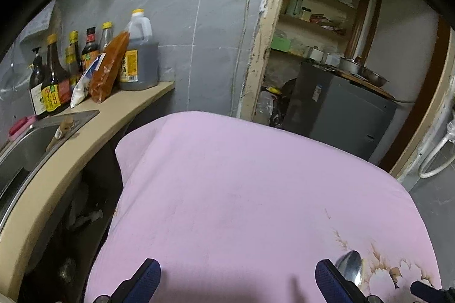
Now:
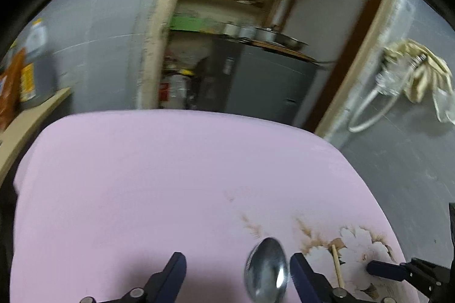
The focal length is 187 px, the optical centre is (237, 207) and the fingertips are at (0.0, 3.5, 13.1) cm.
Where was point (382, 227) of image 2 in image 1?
[431, 268]
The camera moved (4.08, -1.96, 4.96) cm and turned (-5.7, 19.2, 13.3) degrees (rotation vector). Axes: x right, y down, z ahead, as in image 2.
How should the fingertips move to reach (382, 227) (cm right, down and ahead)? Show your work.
Same point in image 1: (431, 268)
Lens distortion: too large to triangulate
Depth by eye: about 22.9 cm
Right of the camera: about 22.8 cm
Down from the camera: about 3.2 cm
From the fingertips = (right, down, depth) - fingertips = (22.8, 3.2, 22.9) - (0.0, 3.5, 13.1) = (22.8, -0.3, 9.8) cm
Between the fingers? no
